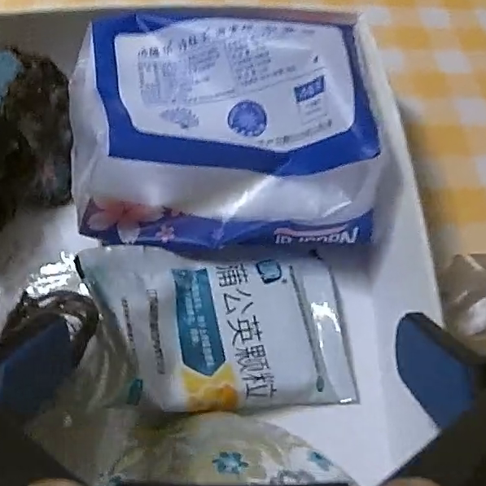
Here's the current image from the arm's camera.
- will need to grip the blue-and-white plastic pack, how wide is it
I need it in inches. A rough figure will do.
- ~4 in
- what is distance of the shallow white box located at (385, 280) to the camera
I need it in inches. A rough figure will do.
- ~9 in
